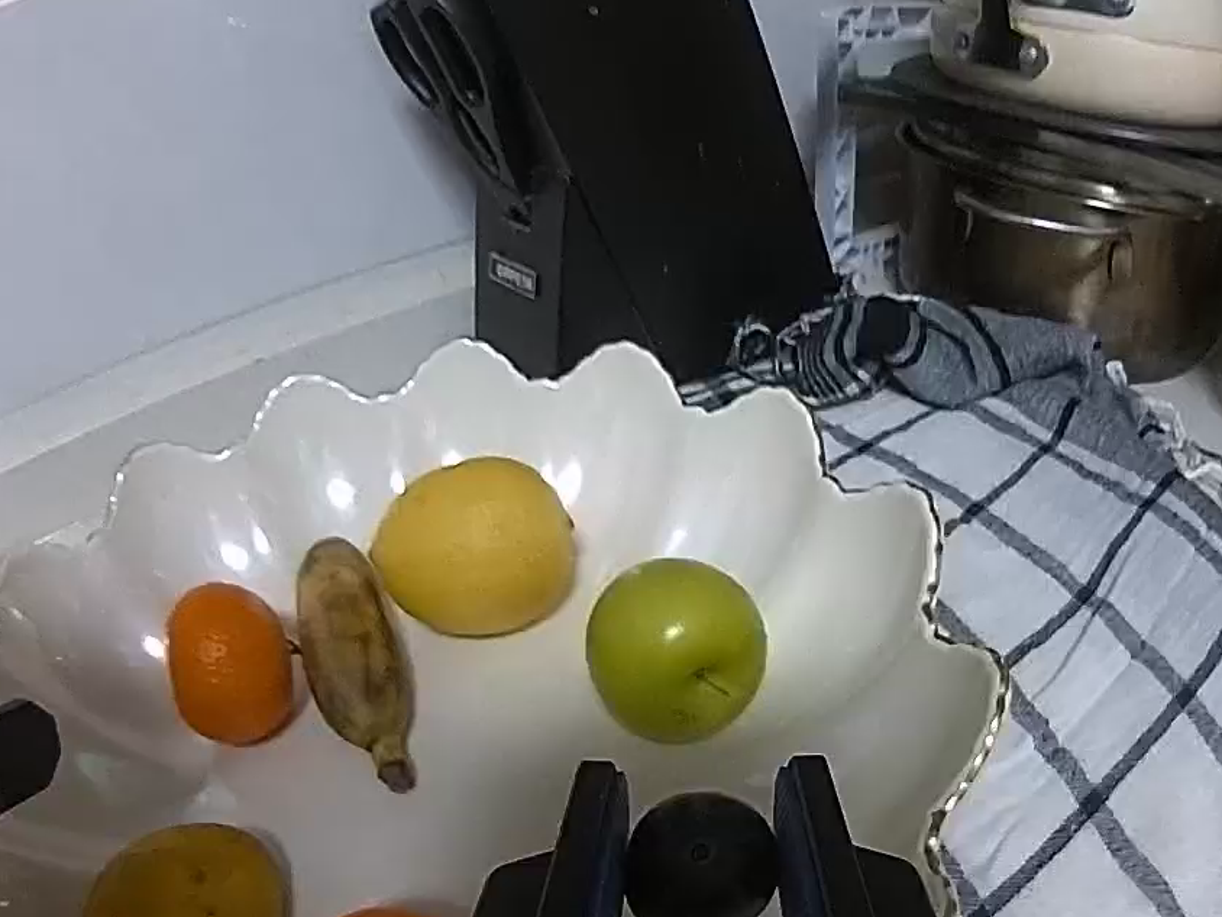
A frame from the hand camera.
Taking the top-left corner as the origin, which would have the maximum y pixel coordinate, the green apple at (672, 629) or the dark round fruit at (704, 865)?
the dark round fruit

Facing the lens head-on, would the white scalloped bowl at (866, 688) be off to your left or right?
left

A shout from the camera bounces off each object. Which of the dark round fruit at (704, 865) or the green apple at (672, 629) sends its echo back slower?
the green apple

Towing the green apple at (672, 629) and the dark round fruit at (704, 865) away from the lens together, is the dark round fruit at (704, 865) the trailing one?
yes

